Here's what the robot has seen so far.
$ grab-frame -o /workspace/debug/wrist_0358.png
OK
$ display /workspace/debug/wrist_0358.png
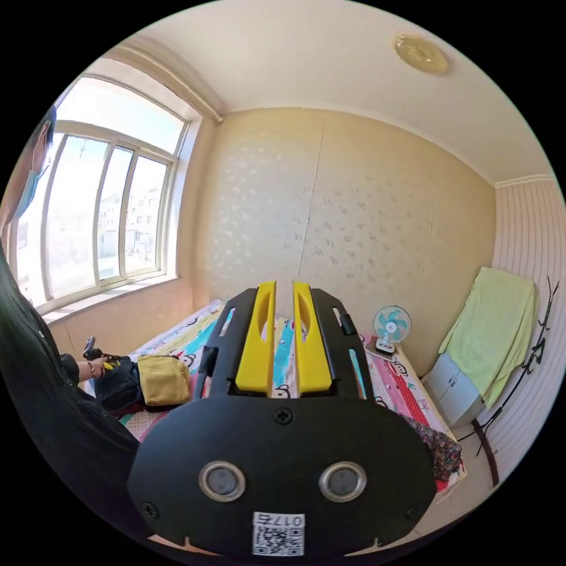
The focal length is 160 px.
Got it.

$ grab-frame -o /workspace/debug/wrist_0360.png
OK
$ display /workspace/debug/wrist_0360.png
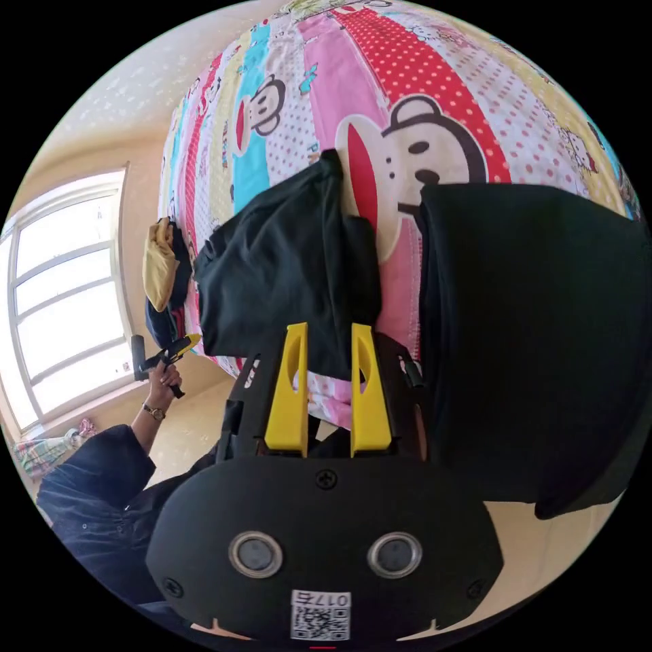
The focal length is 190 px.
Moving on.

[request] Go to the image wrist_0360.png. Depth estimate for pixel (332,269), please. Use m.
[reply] It's about 0.2 m away.
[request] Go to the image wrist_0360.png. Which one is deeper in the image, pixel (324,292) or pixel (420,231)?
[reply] Pixel (324,292), I'd say.
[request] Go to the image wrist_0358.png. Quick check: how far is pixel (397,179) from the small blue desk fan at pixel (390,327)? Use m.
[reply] roughly 1.5 m
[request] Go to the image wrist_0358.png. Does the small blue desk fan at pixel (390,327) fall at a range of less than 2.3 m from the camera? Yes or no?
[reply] yes
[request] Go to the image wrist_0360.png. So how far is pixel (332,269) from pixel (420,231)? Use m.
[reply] Somewhere around 0.1 m.
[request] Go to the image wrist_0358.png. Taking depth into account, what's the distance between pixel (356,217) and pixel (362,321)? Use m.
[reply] Roughly 1.1 m.
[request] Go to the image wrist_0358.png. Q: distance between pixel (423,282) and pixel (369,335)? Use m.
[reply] I'd say 0.8 m.
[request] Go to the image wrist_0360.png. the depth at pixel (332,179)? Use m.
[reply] Approximately 0.2 m.
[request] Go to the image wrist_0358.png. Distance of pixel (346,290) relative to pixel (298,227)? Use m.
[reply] Looks like 0.8 m.
